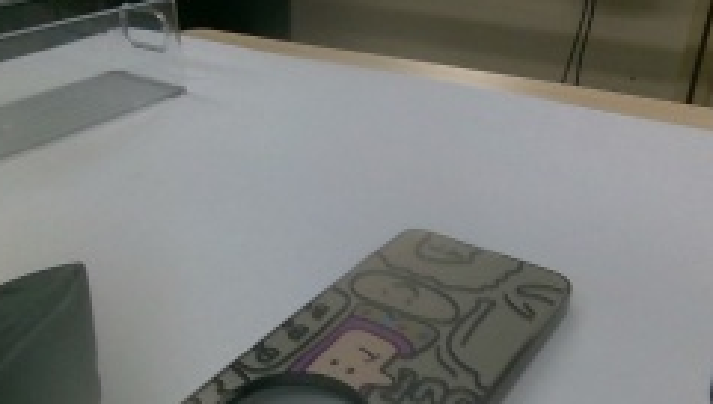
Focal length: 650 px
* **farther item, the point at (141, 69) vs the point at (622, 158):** The point at (141, 69)
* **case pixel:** (417, 319)
